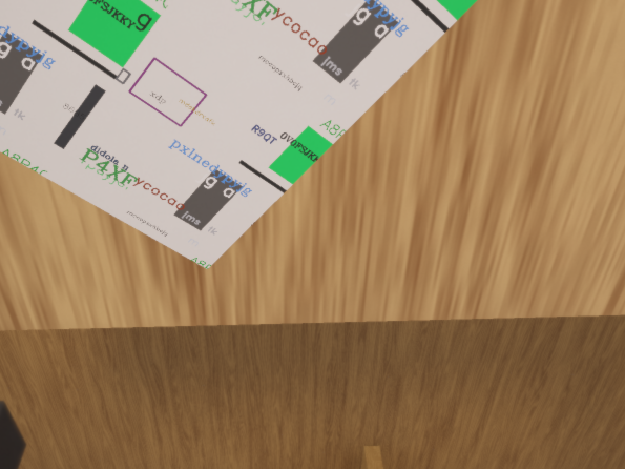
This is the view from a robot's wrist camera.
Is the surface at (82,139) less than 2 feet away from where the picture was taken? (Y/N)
Y
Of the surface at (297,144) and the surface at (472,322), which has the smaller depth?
the surface at (297,144)
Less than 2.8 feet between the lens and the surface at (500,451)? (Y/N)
N
